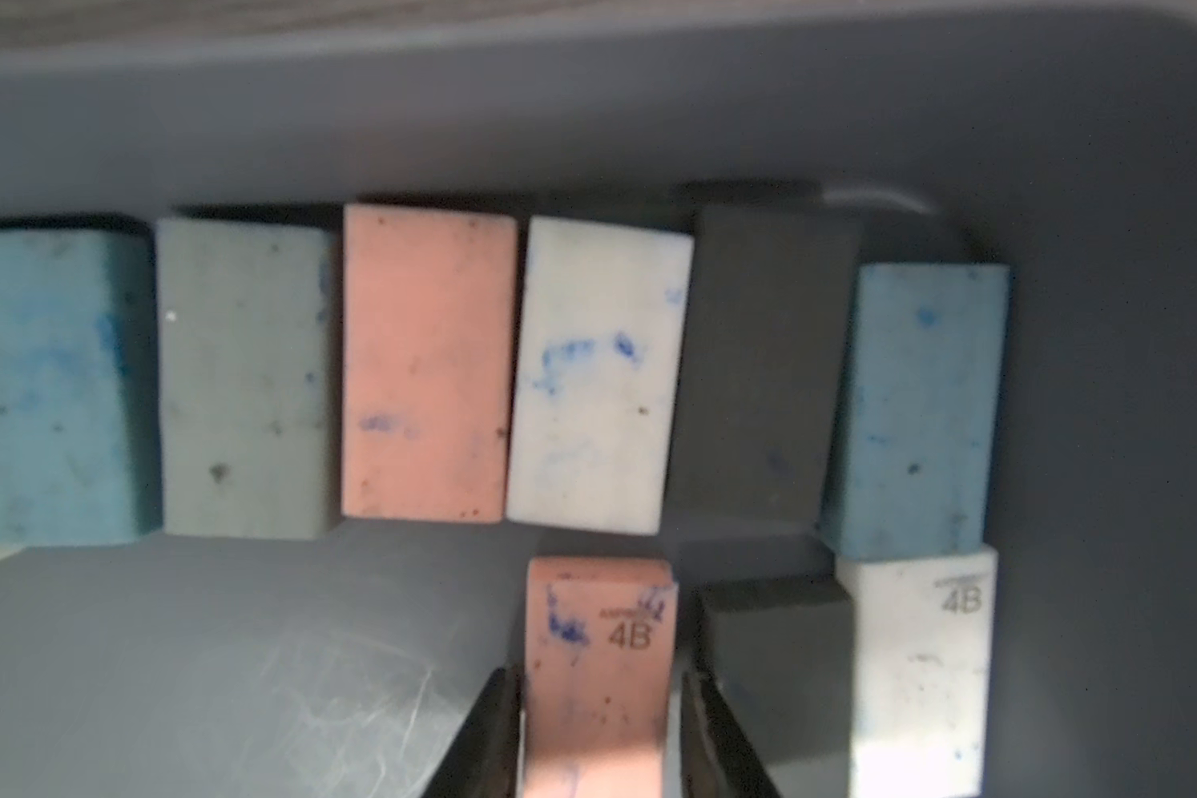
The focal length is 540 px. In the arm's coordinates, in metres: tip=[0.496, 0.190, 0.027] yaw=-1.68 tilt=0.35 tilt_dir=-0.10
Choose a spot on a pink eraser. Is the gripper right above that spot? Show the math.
Pink eraser: pixel (594, 725)
Spot straight below the gripper: (616, 692)
Gap right in the picture ~ -0.003 m
Gap up in the picture ~ 0.002 m
Picture right, in the arm's axes = (cos(yaw), sin(yaw)) = (cos(-1.68), sin(-1.68)) = (-0.109, -0.994)
Picture up, in the arm's axes = (-sin(yaw), cos(yaw)) = (0.994, -0.109)
Move = gap right * picture right + gap up * picture up = -0.003 * (-0.109, -0.994) + 0.002 * (0.994, -0.109) = (0.002, 0.003) m
Target = tip + move = (0.496, 0.190) + (0.002, 0.003) = (0.498, 0.193) m
Length of the move = sqrt(0.002**2 + 0.003**2) = 0.004 m
Lined up (within 0.02 m)? 0.004 < 0.02, so yes
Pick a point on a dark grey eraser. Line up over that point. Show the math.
Dark grey eraser: pixel (777, 651)
Spot straight below the gripper: (616, 692)
Gap right in the picture ~ 0.026 m
Gap up in the picture ~ 0.010 m
Picture right, in the arm's axes = (cos(yaw), sin(yaw)) = (cos(-1.68), sin(-1.68)) = (-0.109, -0.994)
Picture up, in the arm's axes = (-sin(yaw), cos(yaw)) = (0.994, -0.109)
Move = gap right * picture right + gap up * picture up = 0.026 * (-0.109, -0.994) + 0.010 * (0.994, -0.109) = (0.007, -0.027) m
Target = tip + move = (0.496, 0.190) + (0.007, -0.027) = (0.503, 0.163) m
Length of the move = sqrt(0.007**2 + (-0.027)**2) = 0.028 m
Already lined up (within 0.02 m)? 0.028 >= 0.02, so no
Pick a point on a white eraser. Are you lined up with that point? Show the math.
White eraser: pixel (918, 676)
Spot straight below the gripper: (616, 692)
Gap right in the picture ~ 0.052 m
Gap up in the picture ~ 0.005 m
Picture right, in the arm's axes = (cos(yaw), sin(yaw)) = (cos(-1.68), sin(-1.68)) = (-0.109, -0.994)
Picture up, in the arm's axes = (-sin(yaw), cos(yaw)) = (0.994, -0.109)
Move = gap right * picture right + gap up * picture up = 0.052 * (-0.109, -0.994) + 0.005 * (0.994, -0.109) = (-0.001, -0.052) m
Target = tip + move = (0.496, 0.190) + (-0.001, -0.052) = (0.495, 0.138) m
Length of the move = sqrt((-0.001)**2 + (-0.052)**2) = 0.052 m
Lined up (within 0.02 m)? 0.052 >= 0.02, so no
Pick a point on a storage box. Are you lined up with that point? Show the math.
Storage box: pixel (159, 693)
Spot straight below the gripper: (616, 692)
Gap right in the picture ~ -0.082 m
Gap up in the picture ~ -0.003 m
Picture right, in the arm's axes = (cos(yaw), sin(yaw)) = (cos(-1.68), sin(-1.68)) = (-0.109, -0.994)
Picture up, in the arm's axes = (-sin(yaw), cos(yaw)) = (0.994, -0.109)
Move = gap right * picture right + gap up * picture up = -0.082 * (-0.109, -0.994) + (-0.003) * (0.994, -0.109) = (0.006, 0.082) m
Target = tip + move = (0.496, 0.190) + (0.006, 0.082) = (0.502, 0.272) m
Length of the move = sqrt(0.006**2 + 0.082**2) = 0.082 m
Lined up (within 0.02 m)? 0.082 >= 0.02, so no
